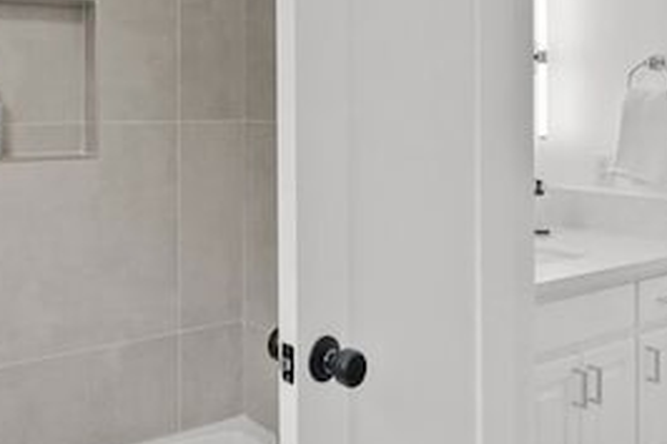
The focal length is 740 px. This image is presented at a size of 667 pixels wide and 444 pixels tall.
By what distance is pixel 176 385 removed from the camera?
218cm

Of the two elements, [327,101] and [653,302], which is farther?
[653,302]

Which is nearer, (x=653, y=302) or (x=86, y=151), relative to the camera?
(x=86, y=151)

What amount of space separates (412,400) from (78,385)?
3.32 feet

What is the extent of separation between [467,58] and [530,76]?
0.67 feet

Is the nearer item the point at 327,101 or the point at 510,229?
the point at 327,101

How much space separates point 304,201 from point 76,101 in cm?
110

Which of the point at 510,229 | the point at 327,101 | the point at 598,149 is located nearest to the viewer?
the point at 327,101

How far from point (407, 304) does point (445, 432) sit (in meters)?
0.27

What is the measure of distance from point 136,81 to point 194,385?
2.96 feet

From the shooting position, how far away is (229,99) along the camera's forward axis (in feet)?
7.13

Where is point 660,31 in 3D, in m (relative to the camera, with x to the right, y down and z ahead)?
(1.18, -0.73, 3.04)

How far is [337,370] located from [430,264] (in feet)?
1.05

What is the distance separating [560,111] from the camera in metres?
3.44

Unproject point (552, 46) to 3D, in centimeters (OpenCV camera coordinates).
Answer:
(91, -77, 341)

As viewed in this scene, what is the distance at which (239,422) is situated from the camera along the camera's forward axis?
2.31m

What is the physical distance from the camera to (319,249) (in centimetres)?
111

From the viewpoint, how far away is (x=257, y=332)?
226 centimetres

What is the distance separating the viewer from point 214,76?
213 centimetres

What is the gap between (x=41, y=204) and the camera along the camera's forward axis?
1816mm

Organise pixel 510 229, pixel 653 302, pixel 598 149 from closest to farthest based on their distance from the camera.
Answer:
pixel 510 229 → pixel 653 302 → pixel 598 149

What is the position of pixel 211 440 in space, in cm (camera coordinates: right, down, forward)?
(-37, 62, 222)

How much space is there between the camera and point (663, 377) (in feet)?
9.41
